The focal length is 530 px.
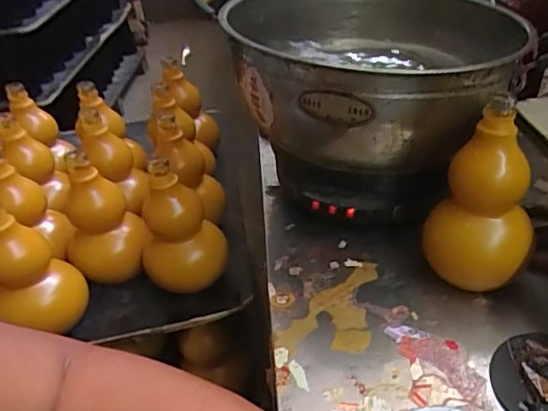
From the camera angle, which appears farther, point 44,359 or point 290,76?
point 290,76

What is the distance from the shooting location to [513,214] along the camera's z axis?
1.450ft

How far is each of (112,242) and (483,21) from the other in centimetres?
49.8

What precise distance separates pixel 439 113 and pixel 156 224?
0.356 m

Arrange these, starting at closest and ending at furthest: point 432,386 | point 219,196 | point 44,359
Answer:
point 44,359 → point 432,386 → point 219,196

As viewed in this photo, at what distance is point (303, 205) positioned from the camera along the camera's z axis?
0.569 meters

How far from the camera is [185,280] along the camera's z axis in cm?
68.1

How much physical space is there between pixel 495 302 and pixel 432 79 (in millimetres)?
205

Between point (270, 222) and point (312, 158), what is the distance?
108 millimetres

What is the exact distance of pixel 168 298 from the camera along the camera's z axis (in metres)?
0.699

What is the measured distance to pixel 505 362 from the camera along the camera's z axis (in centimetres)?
39.8

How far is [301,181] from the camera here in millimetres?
552

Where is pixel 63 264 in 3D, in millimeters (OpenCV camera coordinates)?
(-244, 71, 675)

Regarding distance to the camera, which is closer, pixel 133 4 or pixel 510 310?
pixel 510 310

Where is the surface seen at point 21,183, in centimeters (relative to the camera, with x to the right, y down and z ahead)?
(-29.6, -2.4, 69.5)

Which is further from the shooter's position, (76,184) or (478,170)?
(76,184)

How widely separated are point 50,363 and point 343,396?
20.3cm

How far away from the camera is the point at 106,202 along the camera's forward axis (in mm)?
677

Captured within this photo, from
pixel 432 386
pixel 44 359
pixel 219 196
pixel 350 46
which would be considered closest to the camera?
pixel 44 359

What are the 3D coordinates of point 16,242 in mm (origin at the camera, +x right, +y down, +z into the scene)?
(-261, 40, 600)

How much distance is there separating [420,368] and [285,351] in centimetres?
11.1

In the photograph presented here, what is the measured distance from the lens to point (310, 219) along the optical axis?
580mm

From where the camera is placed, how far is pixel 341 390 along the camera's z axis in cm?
40.1
